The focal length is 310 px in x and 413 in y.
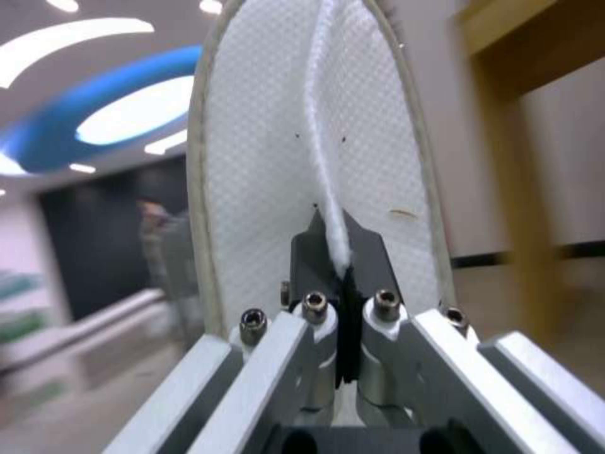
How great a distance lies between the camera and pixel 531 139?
0.882m

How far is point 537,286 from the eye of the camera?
2.694 ft

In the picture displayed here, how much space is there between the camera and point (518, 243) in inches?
32.22

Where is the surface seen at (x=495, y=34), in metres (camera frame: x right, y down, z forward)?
(0.494, -0.372, 0.767)

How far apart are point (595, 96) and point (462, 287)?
0.717 metres

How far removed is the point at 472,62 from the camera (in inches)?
31.31

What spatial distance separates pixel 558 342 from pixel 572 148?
0.666 metres

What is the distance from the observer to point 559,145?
118.8 cm

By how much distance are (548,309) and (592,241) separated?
58.5cm

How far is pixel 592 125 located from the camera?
3.613 feet

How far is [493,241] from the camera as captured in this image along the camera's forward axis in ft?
4.755

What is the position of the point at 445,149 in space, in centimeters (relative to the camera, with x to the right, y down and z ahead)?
(73.4, -30.4, 154.3)

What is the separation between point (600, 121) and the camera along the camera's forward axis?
1.081 meters

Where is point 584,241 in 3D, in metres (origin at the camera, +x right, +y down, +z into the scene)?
(1.115, 0.040, 1.181)

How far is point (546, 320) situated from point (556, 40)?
603mm

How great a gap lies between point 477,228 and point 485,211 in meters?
0.080

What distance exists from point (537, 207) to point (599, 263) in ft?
1.655

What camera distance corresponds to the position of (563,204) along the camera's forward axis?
121.0 cm
